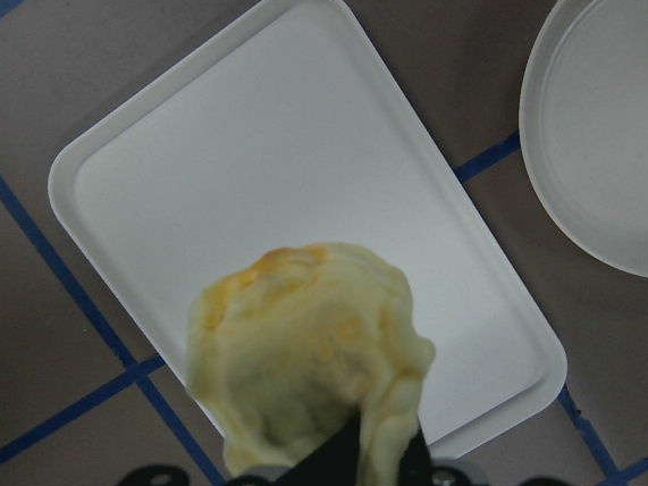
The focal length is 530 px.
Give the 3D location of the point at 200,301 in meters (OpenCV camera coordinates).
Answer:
(-0.042, 0.020, 0.180)

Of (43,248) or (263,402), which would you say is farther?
(43,248)

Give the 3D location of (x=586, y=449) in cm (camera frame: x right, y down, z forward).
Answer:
(17.6, 13.8, 34.7)

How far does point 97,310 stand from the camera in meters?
0.354

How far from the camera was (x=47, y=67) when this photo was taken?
0.329m

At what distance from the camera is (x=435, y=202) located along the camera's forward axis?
32.6 centimetres

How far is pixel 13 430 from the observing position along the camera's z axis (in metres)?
0.374

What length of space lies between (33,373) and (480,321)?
0.994 ft

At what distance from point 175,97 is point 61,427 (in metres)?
0.241

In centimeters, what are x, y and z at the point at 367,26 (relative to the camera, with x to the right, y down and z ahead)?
(2.6, -12.8, 31.3)

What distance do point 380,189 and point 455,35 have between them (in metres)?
0.100

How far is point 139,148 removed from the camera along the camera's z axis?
0.333 meters

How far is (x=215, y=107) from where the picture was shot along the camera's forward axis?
0.325 m

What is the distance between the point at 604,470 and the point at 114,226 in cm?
36.3

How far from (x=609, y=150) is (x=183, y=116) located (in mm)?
258

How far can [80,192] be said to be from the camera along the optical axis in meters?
0.340

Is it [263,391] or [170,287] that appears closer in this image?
[263,391]

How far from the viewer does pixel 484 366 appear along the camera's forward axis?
342mm

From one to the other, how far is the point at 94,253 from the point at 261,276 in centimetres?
21.4

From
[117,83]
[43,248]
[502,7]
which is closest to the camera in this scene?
[502,7]

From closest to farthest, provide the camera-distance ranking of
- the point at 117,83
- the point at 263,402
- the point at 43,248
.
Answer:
the point at 263,402
the point at 117,83
the point at 43,248

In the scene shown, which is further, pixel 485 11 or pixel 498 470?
pixel 498 470

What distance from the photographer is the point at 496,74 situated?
1.025ft
